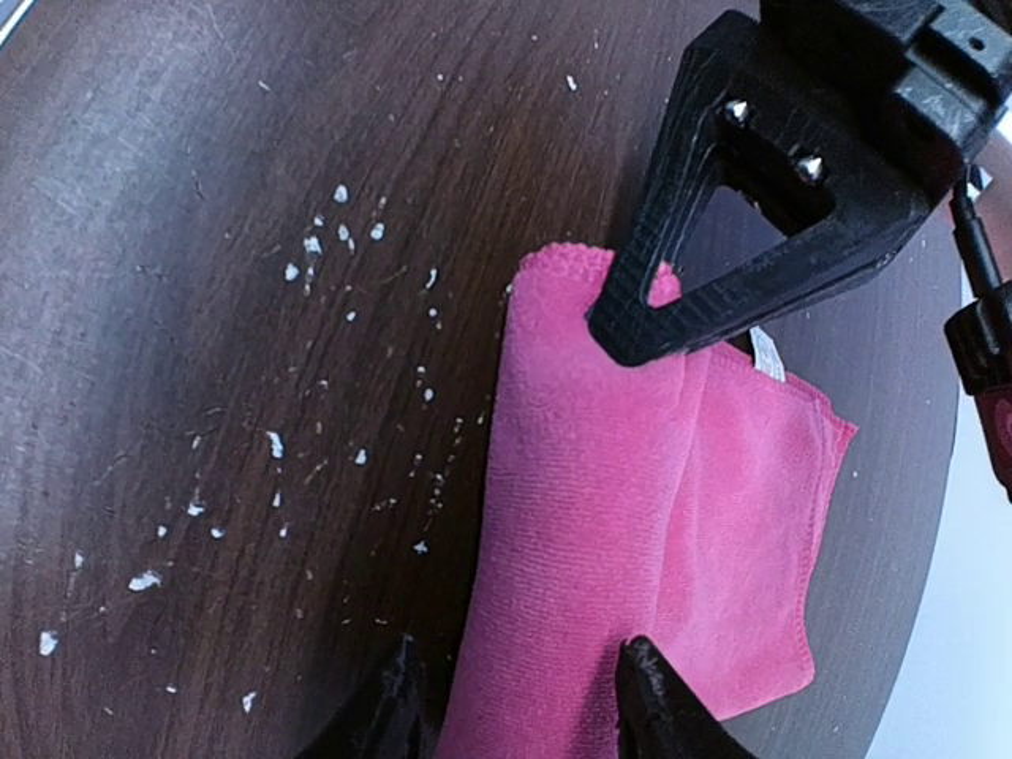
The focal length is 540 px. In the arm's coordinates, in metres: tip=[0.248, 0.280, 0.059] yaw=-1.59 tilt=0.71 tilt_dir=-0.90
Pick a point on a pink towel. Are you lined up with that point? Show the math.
Pink towel: at (658, 494)
Spot straight below the gripper: (419, 586)
Error right in the picture ≈ 0.041 m
Error up in the picture ≈ 0.027 m
Picture right, in the arm's axes = (cos(yaw), sin(yaw)) = (cos(-1.59), sin(-1.59)) = (-0.019, -1.000)
Picture up, in the arm's axes = (-sin(yaw), cos(yaw)) = (1.000, -0.019)
Move = error right × picture right + error up × picture up = 0.041 × (-0.019, -1.000) + 0.027 × (1.000, -0.019) = (0.026, -0.042) m
New position = tip + move = (0.248, 0.280) + (0.026, -0.042) = (0.274, 0.238) m
Distance to move = √(0.026² + (-0.042)²) = 0.049 m
Lined up (within 0.02 m)? 0.049 ≥ 0.02, so no
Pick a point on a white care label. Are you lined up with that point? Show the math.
White care label: at (767, 356)
Spot straight below the gripper: (419, 586)
Error right in the picture ≈ 0.144 m
Error up in the picture ≈ 0.062 m
Picture right, in the arm's axes = (cos(yaw), sin(yaw)) = (cos(-1.59), sin(-1.59)) = (-0.019, -1.000)
Picture up, in the arm's axes = (-sin(yaw), cos(yaw)) = (1.000, -0.019)
Move = error right × picture right + error up × picture up = 0.144 × (-0.019, -1.000) + 0.062 × (1.000, -0.019) = (0.059, -0.145) m
New position = tip + move = (0.248, 0.280) + (0.059, -0.145) = (0.307, 0.135) m
Distance to move = √(0.059² + (-0.145)²) = 0.157 m
Lined up (within 0.02 m)? 0.157 ≥ 0.02, so no
